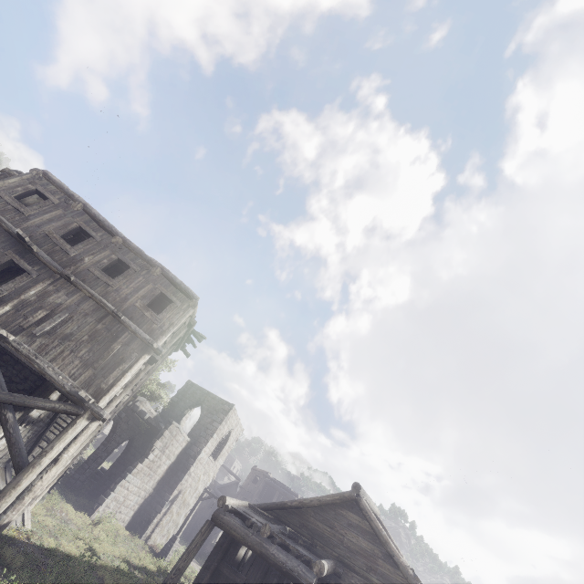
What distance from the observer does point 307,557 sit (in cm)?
1032

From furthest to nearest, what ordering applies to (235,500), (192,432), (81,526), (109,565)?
(192,432) → (81,526) → (109,565) → (235,500)

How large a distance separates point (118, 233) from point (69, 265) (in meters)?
2.51

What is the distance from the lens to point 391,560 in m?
11.2

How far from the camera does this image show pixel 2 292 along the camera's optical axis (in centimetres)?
1029

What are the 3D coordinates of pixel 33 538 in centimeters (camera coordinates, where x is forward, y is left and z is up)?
(1200, 1063, -1014)

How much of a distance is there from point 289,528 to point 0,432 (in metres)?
11.8

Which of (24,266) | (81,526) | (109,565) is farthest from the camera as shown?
(81,526)

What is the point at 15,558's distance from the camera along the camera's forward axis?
9469 millimetres

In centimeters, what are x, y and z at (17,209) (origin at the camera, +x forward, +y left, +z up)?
(1174, 1103, 332)

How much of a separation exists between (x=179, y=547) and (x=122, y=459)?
11.0 meters

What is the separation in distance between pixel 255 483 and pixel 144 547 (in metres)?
21.7

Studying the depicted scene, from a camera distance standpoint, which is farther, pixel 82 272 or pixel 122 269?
pixel 122 269

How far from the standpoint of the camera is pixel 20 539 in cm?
1123

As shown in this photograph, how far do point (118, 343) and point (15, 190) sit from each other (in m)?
7.78

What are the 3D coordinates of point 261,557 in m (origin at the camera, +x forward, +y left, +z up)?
(10.52, 1.10, -9.55)

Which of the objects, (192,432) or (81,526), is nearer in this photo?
(81,526)

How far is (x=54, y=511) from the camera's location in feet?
52.2

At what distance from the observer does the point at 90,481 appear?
963 inches

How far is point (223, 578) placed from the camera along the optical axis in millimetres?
11859

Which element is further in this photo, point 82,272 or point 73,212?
point 73,212

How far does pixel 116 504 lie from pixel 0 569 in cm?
1286

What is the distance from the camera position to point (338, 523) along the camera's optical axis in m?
12.5
